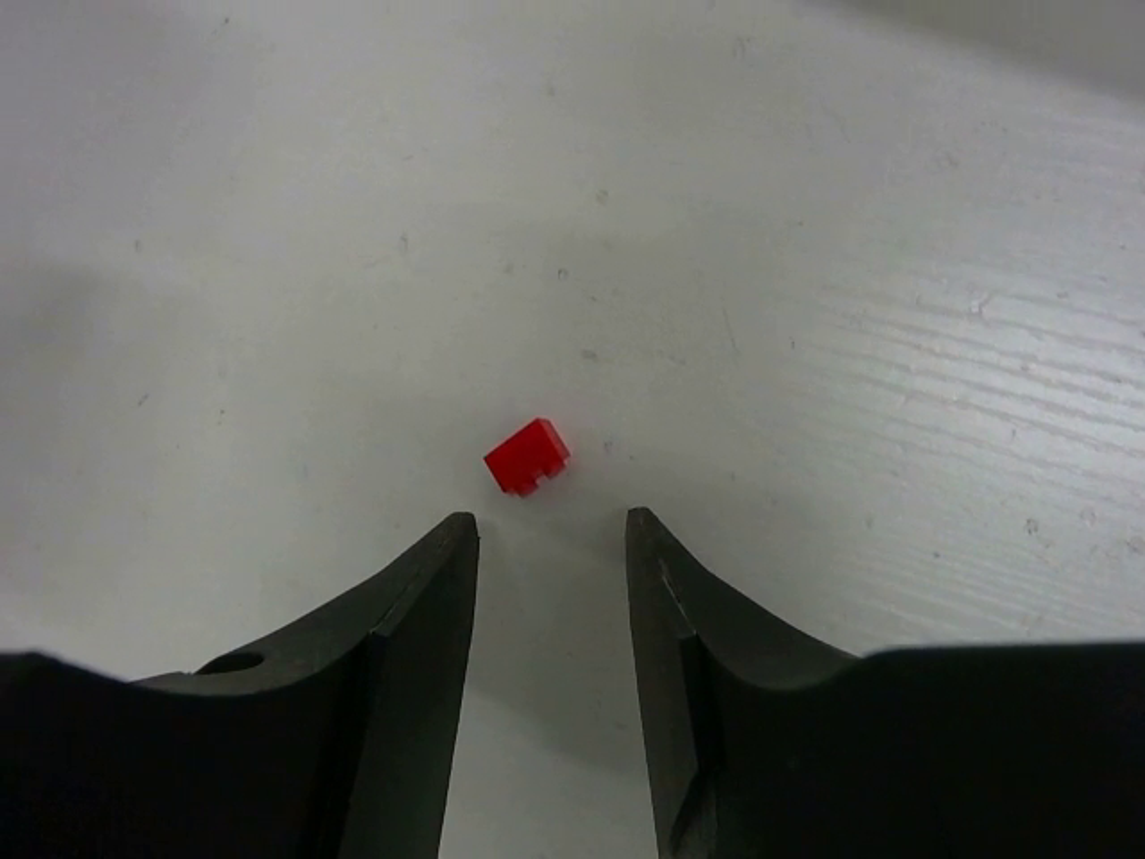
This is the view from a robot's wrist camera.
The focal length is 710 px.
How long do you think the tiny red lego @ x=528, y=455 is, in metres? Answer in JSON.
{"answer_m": 0.017}
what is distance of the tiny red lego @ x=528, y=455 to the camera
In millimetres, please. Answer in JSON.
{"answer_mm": 158}
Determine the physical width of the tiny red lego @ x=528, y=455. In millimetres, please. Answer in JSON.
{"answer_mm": 12}
